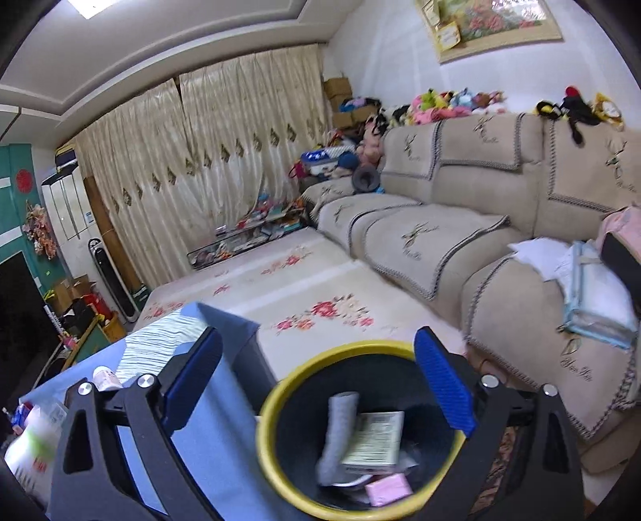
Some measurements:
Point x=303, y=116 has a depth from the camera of 2.50m.
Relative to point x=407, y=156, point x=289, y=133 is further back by 0.90m.
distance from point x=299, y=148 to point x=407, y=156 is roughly 1.44m
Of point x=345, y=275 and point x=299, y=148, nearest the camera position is point x=345, y=275.
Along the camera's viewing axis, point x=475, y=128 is 1.03m out.
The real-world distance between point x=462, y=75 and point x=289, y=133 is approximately 1.97m.
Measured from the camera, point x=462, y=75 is 1.08m away.
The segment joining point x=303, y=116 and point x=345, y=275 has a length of 2.08m.
